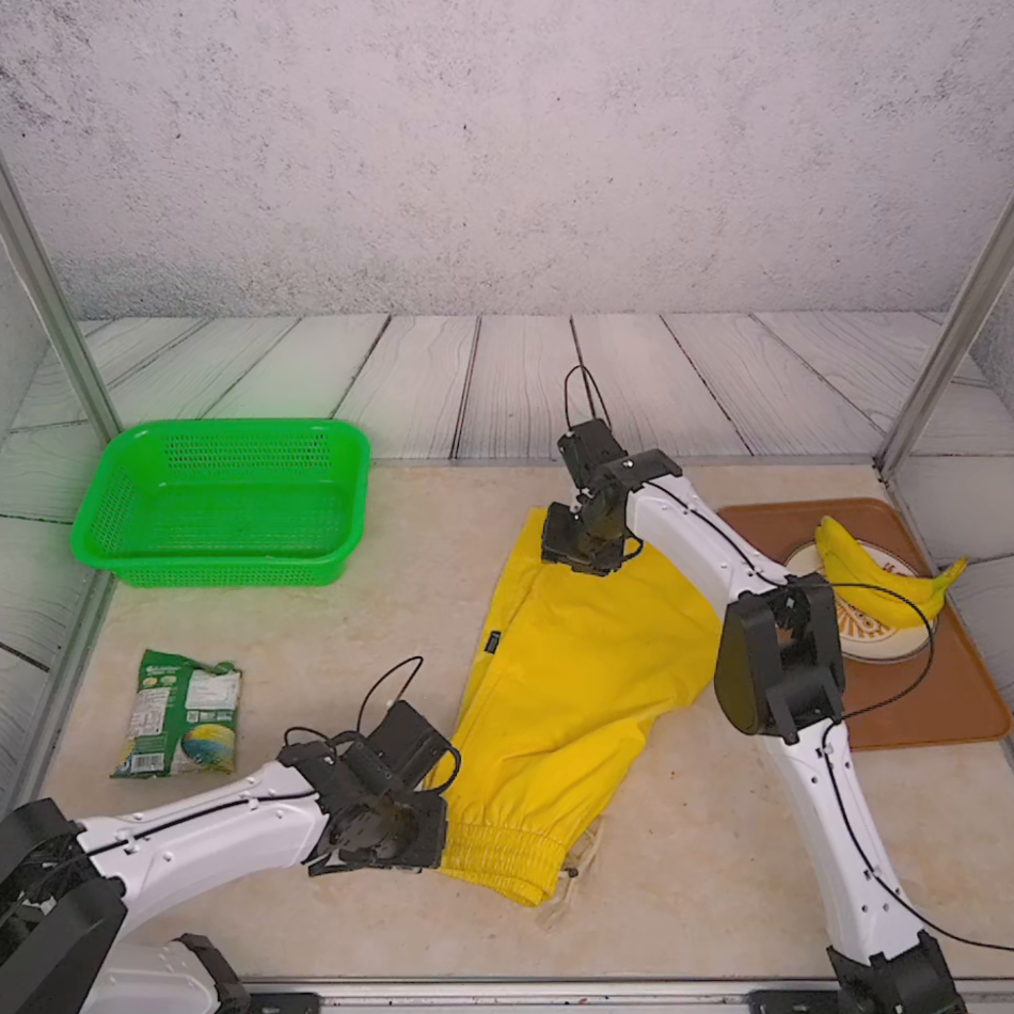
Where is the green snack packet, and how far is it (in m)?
(186, 715), 0.937 m
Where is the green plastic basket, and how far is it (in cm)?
(163, 503), 118.0 cm
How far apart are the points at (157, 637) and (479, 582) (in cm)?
42.4
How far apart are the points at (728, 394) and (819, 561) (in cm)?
27.7
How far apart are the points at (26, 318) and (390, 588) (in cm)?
57.8
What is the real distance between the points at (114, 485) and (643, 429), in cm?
77.1
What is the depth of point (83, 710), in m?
0.98
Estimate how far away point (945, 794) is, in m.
0.90
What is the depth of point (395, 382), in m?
1.16
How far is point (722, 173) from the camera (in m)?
0.94
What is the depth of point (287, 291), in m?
1.05
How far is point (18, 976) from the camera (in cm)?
41.9
